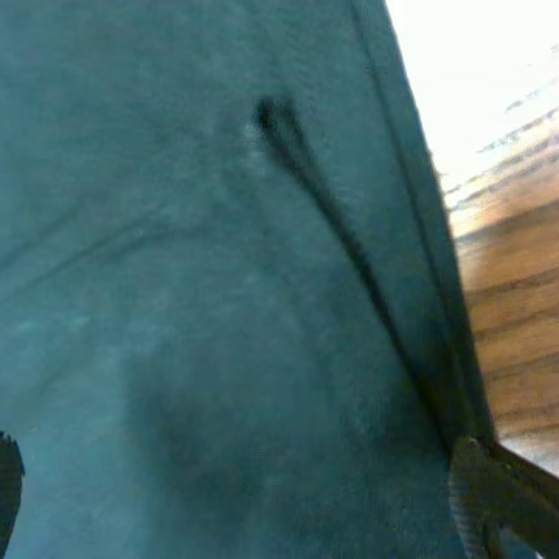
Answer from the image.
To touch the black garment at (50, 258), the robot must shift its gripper 51 mm left, 18 mm up and 57 mm forward.
